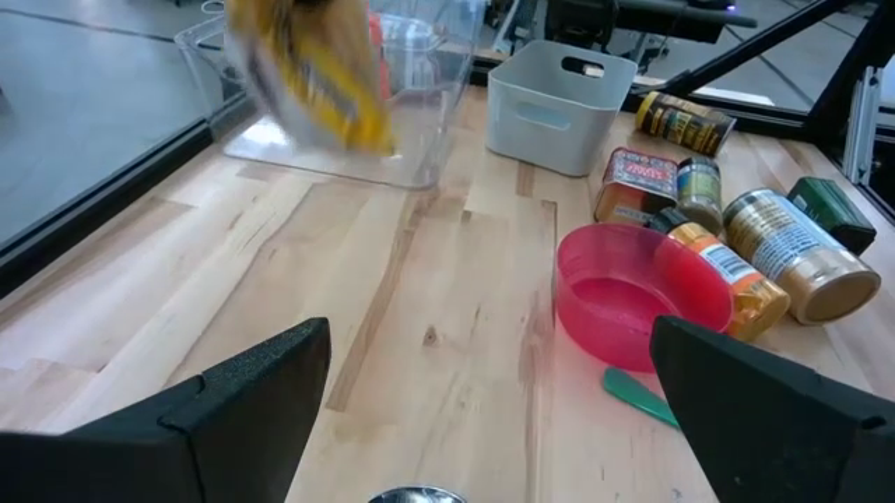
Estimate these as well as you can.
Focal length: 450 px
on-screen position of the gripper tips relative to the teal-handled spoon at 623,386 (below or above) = above
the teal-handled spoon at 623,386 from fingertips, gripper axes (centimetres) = 9.8 right, 11.9 down, 14.4 forward
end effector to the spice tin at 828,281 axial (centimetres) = 19.6
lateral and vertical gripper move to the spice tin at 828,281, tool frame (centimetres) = 25.6 right, 7.0 down
